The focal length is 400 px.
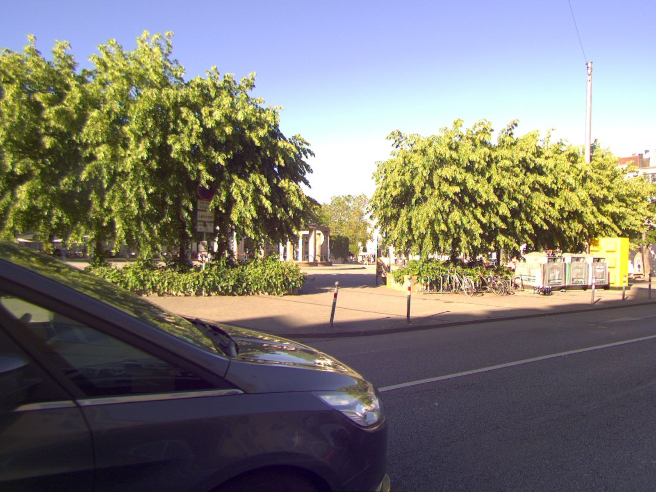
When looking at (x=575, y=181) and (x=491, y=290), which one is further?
(x=575, y=181)

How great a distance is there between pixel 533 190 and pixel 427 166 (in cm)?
528

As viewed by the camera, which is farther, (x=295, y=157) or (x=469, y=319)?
(x=295, y=157)

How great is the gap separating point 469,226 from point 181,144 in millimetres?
10669

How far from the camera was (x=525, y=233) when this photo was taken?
1841 centimetres

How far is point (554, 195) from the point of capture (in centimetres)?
1740

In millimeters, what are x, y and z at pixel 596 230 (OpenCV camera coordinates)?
(13838, -756, 19932)

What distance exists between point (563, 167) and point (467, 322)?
12.6 metres

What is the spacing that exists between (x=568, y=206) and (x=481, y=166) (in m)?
5.24

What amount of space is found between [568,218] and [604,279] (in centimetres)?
368

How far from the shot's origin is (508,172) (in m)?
16.2

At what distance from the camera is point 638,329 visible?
26.2ft

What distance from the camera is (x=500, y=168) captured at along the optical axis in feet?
53.4

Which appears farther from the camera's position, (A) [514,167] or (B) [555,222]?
(B) [555,222]

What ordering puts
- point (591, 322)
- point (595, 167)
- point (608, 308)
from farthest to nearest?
point (595, 167) → point (608, 308) → point (591, 322)

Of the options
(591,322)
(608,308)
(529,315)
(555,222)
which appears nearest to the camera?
(591,322)

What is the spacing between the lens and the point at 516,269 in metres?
17.3

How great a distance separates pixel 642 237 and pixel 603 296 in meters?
20.8

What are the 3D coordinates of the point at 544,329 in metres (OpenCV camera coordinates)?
(4.53, 1.67, 8.12)

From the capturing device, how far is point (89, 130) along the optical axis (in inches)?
460

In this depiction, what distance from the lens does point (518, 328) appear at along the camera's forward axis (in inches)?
327

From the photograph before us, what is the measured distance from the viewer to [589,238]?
19.5m

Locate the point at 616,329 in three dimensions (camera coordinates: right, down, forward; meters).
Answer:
(5.97, 1.66, 7.94)
